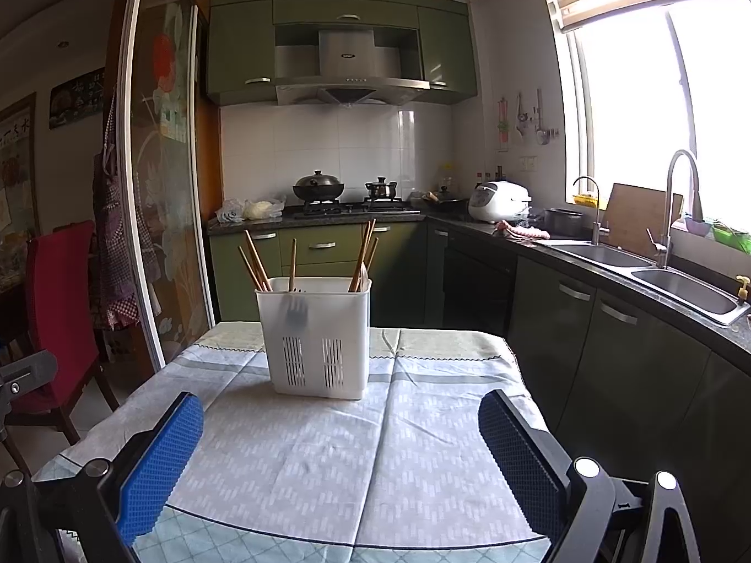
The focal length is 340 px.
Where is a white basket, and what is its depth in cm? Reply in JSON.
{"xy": [316, 331], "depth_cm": 41.8}
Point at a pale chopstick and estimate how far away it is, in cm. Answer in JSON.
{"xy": [258, 269], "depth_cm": 42.5}
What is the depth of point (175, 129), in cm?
128.2
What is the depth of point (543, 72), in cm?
124.7
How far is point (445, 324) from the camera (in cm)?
176.7
